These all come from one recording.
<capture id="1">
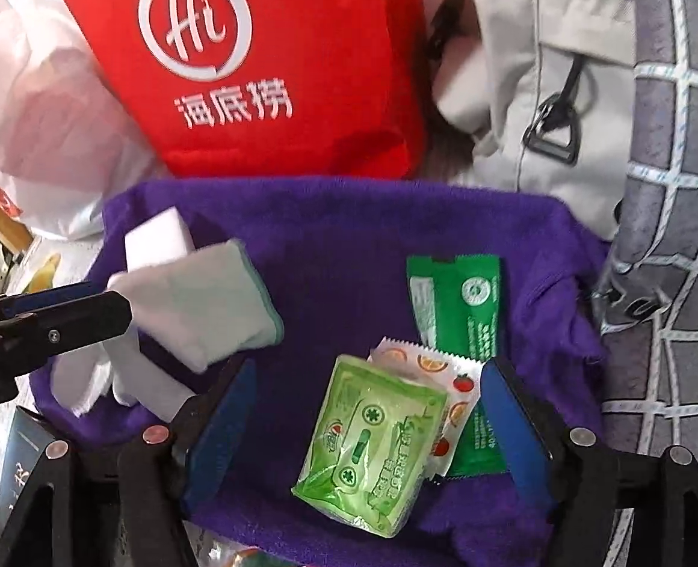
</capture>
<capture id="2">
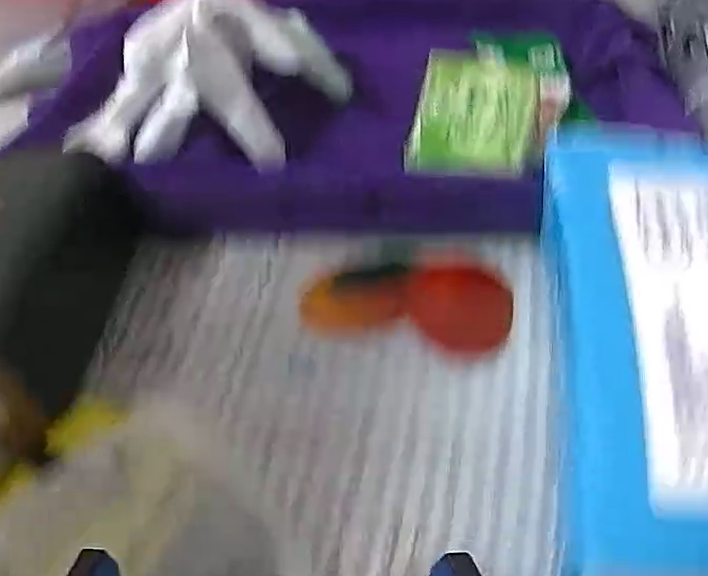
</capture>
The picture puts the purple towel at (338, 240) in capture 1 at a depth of 9.5 inches.
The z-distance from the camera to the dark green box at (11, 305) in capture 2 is 7.8 inches.
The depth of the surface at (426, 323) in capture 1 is 7.7 inches.
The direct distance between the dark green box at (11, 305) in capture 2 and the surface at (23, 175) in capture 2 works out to 3.0 inches.
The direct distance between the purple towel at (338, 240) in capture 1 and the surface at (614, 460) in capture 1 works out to 8.1 inches.
